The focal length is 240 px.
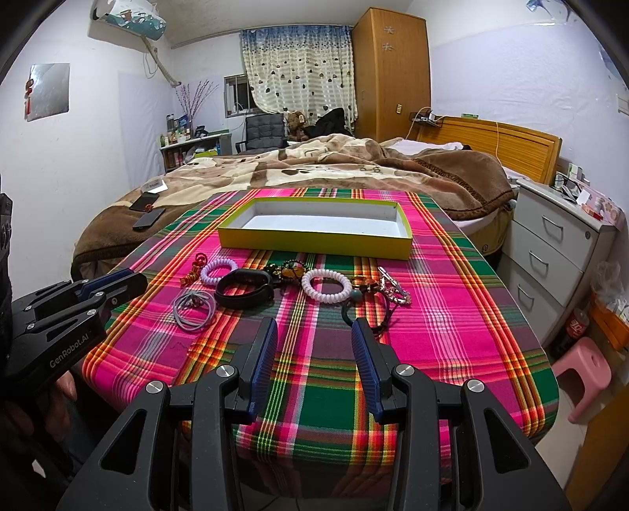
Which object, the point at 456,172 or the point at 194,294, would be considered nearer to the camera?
the point at 194,294

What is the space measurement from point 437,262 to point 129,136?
7.974 feet

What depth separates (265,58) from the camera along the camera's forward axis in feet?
6.508

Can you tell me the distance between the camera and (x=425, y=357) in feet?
0.588

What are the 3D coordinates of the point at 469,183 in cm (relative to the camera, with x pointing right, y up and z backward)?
(62.6, 32.2, -78.2)

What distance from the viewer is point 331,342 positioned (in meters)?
0.202

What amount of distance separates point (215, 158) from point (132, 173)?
3.017 ft

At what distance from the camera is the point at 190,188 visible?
0.855 m

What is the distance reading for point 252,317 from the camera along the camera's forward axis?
0.753 feet

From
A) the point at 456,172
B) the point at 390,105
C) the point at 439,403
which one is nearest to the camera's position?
the point at 439,403

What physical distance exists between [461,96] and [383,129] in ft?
2.624

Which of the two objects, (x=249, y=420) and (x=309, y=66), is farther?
(x=309, y=66)

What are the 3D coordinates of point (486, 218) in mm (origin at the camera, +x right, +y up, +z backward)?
(624, 162, -698)

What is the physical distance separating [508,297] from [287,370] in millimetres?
275

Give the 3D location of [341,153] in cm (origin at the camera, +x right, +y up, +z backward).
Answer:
(16.9, 66.0, -133.1)

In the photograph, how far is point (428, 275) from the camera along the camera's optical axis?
280mm

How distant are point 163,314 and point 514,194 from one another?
3.675 feet

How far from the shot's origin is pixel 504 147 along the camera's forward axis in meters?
0.942

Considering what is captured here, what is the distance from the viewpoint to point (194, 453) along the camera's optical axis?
41mm

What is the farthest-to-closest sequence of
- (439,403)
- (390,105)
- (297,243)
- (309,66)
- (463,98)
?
(309,66) > (390,105) > (463,98) > (297,243) > (439,403)

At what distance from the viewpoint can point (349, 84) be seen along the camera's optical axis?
218.0 cm

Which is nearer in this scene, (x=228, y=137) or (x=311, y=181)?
(x=311, y=181)

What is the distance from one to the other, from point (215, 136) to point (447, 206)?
93.28 inches
